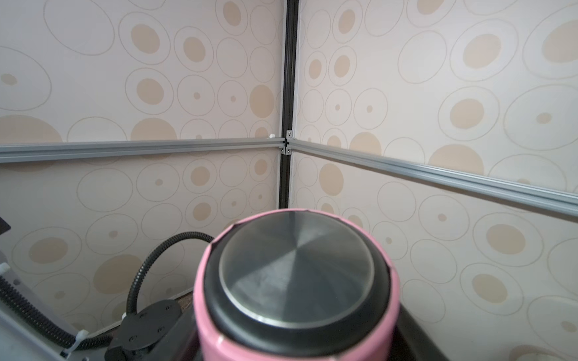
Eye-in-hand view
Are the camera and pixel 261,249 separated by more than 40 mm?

yes

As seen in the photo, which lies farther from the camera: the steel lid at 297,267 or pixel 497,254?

Pixel 497,254 is the more distant one.

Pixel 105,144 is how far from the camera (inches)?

20.2 in or so.

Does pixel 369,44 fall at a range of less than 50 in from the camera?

yes

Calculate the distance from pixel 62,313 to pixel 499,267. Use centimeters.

approx 100.0 cm

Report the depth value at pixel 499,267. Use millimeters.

Approximately 455 mm.

